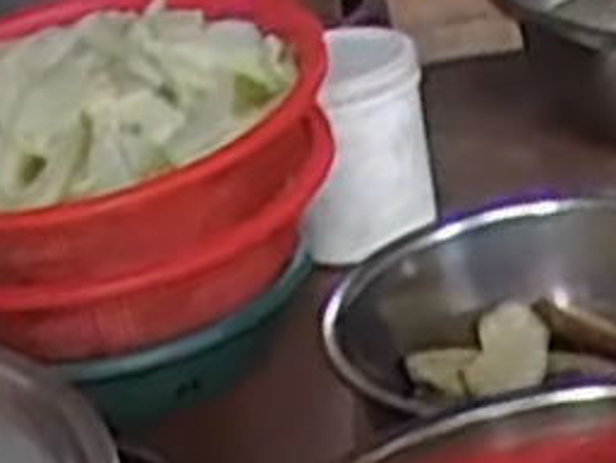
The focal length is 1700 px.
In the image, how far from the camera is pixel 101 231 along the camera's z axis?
0.856 meters

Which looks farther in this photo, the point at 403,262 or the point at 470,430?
the point at 403,262

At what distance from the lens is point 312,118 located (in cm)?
93.4

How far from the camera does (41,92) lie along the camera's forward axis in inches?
36.80

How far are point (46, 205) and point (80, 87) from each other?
0.284ft

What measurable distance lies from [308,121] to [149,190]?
11.3 centimetres

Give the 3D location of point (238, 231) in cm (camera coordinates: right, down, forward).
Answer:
(-3.7, 0.0, 89.8)

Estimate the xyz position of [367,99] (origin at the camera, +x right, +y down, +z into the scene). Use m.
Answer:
(0.038, -0.083, 1.062)

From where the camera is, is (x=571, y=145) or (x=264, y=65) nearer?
(x=264, y=65)

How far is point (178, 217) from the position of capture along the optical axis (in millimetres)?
866

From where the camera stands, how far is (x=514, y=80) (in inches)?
53.81

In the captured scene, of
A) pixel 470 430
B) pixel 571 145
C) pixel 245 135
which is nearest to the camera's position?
pixel 470 430

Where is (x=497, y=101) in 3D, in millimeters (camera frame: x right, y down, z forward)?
(149, -102, 1328)

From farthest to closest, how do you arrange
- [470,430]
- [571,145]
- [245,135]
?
[571,145] → [245,135] → [470,430]

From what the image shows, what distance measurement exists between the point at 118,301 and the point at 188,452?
0.432ft

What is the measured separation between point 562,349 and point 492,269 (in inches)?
2.52

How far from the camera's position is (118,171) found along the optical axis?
878 millimetres

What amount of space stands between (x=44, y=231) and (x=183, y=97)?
11.7cm

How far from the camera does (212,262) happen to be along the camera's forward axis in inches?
35.40

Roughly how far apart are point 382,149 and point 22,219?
0.302 m

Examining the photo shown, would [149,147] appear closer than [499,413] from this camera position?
No

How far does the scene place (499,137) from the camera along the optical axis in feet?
4.228

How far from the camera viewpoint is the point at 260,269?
929mm
